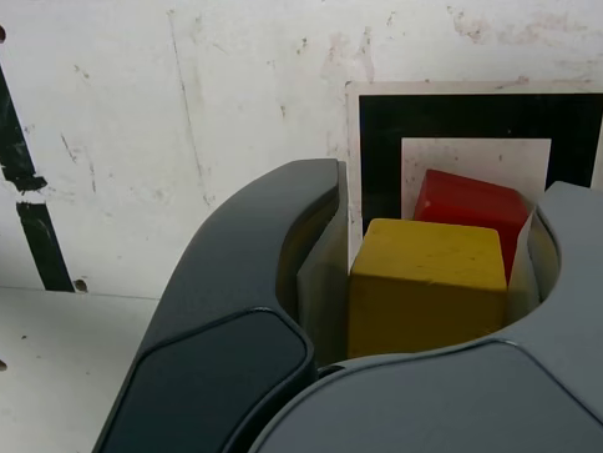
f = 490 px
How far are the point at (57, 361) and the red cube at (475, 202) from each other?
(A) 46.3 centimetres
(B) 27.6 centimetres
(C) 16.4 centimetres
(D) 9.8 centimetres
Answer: B
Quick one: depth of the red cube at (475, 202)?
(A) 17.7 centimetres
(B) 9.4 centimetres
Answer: A
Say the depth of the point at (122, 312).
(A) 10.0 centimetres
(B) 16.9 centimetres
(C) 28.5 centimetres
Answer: C
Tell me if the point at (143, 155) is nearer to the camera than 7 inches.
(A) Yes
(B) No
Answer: B
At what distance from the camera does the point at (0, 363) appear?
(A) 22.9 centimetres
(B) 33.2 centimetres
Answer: B
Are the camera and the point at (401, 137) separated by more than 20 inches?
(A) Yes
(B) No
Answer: B
